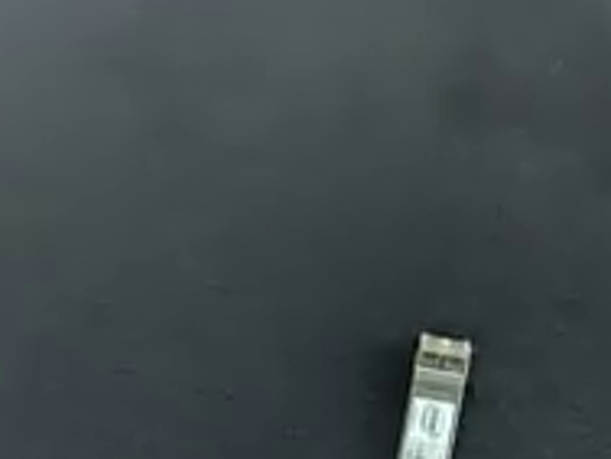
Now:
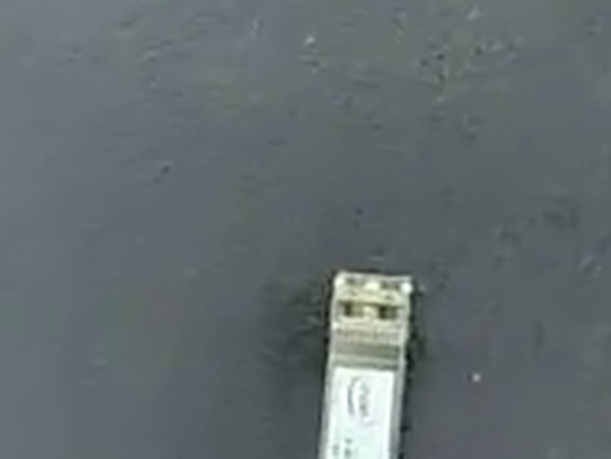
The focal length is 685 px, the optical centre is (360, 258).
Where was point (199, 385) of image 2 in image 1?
[300, 403]
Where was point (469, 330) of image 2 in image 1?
[498, 380]
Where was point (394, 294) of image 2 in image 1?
[451, 349]
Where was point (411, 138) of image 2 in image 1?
[468, 243]
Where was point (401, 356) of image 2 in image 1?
[452, 392]
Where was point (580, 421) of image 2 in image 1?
[570, 449]
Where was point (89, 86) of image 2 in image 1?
[229, 173]
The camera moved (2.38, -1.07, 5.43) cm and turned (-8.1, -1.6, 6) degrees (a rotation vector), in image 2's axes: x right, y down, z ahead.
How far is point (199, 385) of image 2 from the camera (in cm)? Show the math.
In image 1: (300, 403)
Lens distortion: small
Corrected for the turn = (300, 403) rotated by (8.1, 1.6, -6) degrees = (330, 308)
Disparity in x = 330 - 199 = 131 px
Pixels from centre = 330 - 360 = -30 px
Depth = (focal length * move right - pixels from centre * move ahead) / disparity = (685 * 2.38 - (-30) * 5.43) / 131 = (1630.3 - (-162.9)) / 131 = 1793.2 / 131 = 13.7 cm
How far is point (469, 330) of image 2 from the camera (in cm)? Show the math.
In image 1: (498, 380)
Lens distortion: small
Corrected for the turn = (498, 380) rotated by (8.1, 1.6, -6) degrees = (523, 267)
Disparity in y = 267 - 330 = -63 px
Pixels from centre = 267 - 258 = 9 px
Depth = (focal length * move down - pixels from centre * move ahead) / disparity = (685 * (-1.07) - 9 * 5.43) / (-63) = (-732.95 - 48.87) / (-63) = -781.82 / (-63) = 12.4 cm
